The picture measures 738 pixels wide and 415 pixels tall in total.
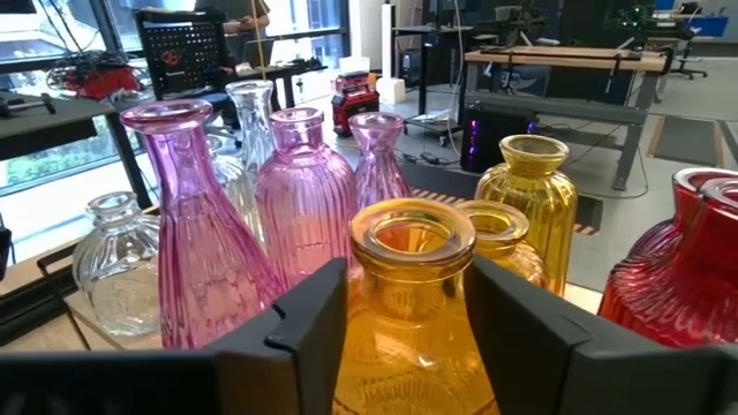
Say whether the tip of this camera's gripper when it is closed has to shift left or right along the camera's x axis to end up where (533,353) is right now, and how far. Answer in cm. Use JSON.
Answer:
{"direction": "right", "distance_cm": 1.9}

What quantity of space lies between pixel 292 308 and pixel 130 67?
2.611 m

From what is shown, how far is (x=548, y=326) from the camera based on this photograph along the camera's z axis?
0.066 meters

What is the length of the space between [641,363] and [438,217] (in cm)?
6.4

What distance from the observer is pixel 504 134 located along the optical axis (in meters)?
2.622

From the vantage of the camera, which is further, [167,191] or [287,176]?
[287,176]

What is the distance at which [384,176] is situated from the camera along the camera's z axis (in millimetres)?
256

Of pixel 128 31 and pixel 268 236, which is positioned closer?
pixel 268 236

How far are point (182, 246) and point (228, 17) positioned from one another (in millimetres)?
2590

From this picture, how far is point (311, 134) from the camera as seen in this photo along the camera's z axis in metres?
0.210

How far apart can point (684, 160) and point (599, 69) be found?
3.703ft

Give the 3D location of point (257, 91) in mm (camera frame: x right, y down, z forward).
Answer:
(-93, -92, 291)

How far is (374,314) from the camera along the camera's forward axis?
10.1cm

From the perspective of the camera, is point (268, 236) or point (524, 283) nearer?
point (524, 283)

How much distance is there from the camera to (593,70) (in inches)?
106.53

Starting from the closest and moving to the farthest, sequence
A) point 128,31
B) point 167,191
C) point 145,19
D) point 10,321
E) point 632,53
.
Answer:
1. point 167,191
2. point 10,321
3. point 145,19
4. point 632,53
5. point 128,31

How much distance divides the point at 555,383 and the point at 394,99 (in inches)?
174.79

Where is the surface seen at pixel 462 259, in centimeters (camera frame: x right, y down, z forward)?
(2.1, 1.3, 9.3)

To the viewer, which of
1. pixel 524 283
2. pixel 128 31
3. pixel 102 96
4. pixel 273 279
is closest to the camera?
pixel 524 283

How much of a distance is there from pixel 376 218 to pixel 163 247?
12.1 centimetres

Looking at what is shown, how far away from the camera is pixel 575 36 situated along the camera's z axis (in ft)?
10.087

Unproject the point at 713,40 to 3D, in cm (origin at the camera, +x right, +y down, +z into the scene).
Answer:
(426.7, -214.1, 472.3)

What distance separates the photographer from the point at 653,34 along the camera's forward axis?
8.096 ft

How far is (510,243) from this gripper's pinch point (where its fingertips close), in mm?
58

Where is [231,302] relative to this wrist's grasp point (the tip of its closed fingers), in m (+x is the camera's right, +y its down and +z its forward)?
(-0.083, 0.028, 0.075)

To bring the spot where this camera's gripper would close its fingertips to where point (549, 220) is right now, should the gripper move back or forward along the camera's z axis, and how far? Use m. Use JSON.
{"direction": "forward", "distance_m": 0.083}

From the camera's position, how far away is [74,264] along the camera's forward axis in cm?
22.4
